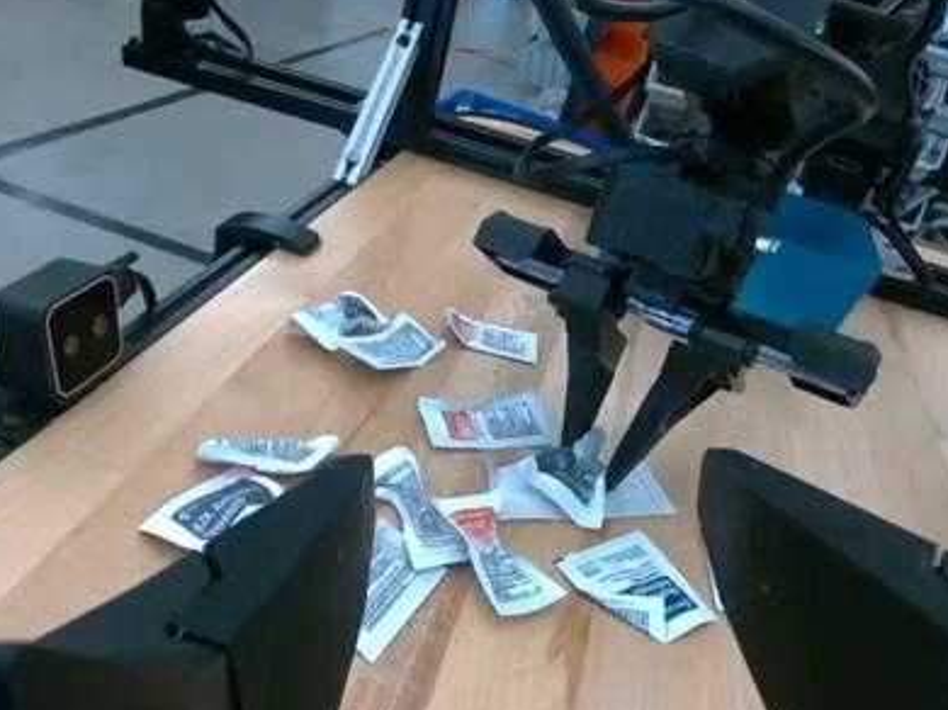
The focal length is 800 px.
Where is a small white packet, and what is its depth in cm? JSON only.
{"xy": [207, 509], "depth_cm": 29.5}
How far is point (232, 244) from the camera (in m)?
0.492
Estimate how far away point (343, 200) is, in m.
0.577
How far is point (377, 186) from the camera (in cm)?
61.4
